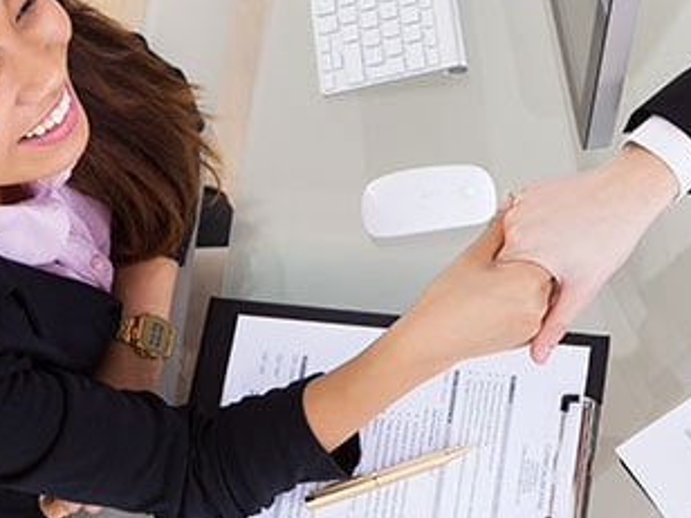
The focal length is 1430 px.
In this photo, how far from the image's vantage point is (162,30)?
1.51 m

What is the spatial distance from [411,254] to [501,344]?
0.75 feet

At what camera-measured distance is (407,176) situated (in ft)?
4.48

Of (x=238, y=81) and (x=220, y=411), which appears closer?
(x=220, y=411)

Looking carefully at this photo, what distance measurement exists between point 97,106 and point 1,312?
0.77ft

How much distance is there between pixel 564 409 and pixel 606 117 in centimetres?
28

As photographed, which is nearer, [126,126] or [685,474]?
[685,474]

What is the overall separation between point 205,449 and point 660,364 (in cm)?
41

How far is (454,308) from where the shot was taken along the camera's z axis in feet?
3.74

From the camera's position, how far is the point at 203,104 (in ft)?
4.93

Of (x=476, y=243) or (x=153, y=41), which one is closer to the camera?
(x=476, y=243)

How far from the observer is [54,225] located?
126 cm

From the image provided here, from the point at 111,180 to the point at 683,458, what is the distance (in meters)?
0.58

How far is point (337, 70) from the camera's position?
4.74 ft

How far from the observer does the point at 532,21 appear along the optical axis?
147cm

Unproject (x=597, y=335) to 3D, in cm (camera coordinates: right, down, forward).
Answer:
(22, 7, 124)

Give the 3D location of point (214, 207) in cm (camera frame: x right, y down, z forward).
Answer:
(-13, -5, 151)

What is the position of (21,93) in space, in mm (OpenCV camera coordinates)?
(-255, -132, 1168)

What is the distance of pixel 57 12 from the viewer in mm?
1220

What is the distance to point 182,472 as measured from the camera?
1.17 meters

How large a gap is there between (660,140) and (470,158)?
247 millimetres
